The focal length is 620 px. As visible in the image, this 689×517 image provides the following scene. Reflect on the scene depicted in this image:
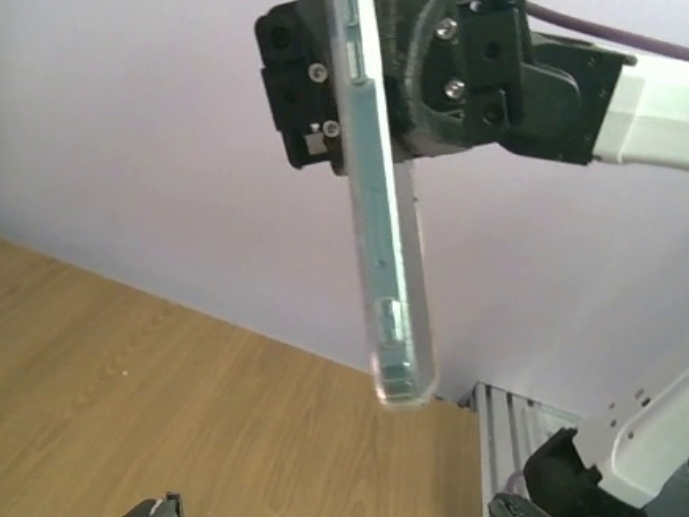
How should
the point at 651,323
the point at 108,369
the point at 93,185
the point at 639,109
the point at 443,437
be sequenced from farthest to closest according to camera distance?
1. the point at 93,185
2. the point at 651,323
3. the point at 443,437
4. the point at 108,369
5. the point at 639,109

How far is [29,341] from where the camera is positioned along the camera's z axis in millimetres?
624

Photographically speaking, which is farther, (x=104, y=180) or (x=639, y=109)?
(x=104, y=180)

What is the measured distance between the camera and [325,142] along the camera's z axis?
248 millimetres

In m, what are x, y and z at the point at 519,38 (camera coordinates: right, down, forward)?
(0.067, -0.084, 0.245)

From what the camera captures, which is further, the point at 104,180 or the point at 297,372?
the point at 104,180

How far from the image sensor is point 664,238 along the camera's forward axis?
0.71 meters

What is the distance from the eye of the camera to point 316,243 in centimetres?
77.9

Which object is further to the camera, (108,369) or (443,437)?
(443,437)

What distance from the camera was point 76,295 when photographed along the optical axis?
2.367 ft

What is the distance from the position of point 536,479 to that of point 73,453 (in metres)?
0.39

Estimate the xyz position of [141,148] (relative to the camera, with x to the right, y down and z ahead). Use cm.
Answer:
(-25.2, -13.5, 77.1)

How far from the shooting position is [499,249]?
0.74 m

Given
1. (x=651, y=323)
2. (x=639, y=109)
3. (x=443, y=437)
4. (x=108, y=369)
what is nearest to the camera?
(x=639, y=109)

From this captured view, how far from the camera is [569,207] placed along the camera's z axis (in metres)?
0.71

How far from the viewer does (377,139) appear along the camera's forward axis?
0.494ft

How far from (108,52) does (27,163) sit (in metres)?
0.19

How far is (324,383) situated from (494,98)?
20.69 inches

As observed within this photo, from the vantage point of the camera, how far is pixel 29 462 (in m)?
0.49

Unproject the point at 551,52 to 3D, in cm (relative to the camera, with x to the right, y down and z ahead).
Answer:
(10.1, -10.1, 31.6)

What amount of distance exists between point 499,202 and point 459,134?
516mm

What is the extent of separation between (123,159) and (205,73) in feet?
0.52
